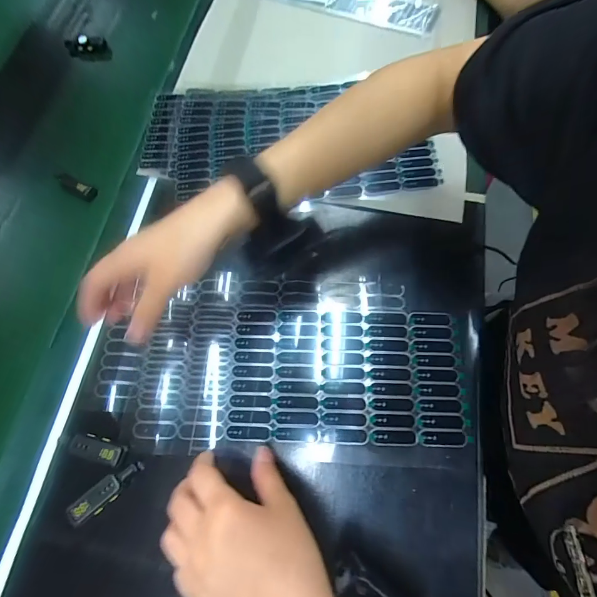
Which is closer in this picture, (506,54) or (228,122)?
(506,54)

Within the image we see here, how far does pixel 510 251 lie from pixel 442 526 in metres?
0.298

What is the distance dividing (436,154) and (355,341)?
23.4cm

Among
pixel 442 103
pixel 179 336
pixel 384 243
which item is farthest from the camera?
pixel 384 243

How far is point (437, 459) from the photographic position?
11.58 inches

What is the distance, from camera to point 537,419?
8.44 inches

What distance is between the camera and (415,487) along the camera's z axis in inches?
11.40

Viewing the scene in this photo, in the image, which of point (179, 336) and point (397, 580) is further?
point (179, 336)

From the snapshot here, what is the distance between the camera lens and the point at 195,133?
0.418 meters

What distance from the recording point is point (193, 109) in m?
0.435

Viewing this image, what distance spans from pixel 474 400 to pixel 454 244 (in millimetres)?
156

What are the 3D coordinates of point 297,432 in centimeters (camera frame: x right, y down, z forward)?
(-0.1, 11.6, 30.5)

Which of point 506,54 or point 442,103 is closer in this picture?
point 506,54

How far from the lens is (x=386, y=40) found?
1.615 feet

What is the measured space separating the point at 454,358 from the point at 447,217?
5.97 inches

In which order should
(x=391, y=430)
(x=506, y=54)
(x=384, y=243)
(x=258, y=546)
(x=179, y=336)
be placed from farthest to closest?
(x=384, y=243) > (x=179, y=336) > (x=391, y=430) > (x=506, y=54) > (x=258, y=546)

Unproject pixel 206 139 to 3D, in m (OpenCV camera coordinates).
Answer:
(-0.108, -0.186, 0.415)

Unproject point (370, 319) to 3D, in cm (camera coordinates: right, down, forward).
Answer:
(6.9, 2.0, 33.7)

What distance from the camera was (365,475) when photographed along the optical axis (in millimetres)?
293

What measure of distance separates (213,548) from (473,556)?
0.680ft

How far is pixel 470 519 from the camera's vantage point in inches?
11.04

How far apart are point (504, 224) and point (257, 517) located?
383 mm

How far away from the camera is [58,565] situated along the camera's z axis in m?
0.278
